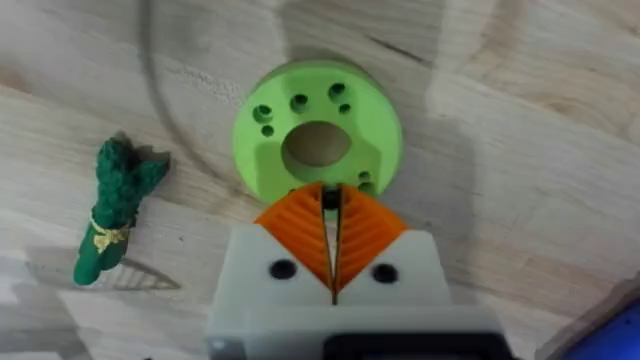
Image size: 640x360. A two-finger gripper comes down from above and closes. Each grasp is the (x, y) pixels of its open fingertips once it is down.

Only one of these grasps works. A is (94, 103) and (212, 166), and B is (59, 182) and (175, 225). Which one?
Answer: B

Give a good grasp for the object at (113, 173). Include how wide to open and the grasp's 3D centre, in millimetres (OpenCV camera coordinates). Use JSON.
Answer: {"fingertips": [[80, 192], [153, 224]], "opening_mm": 45, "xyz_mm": [-128, 21, 227]}

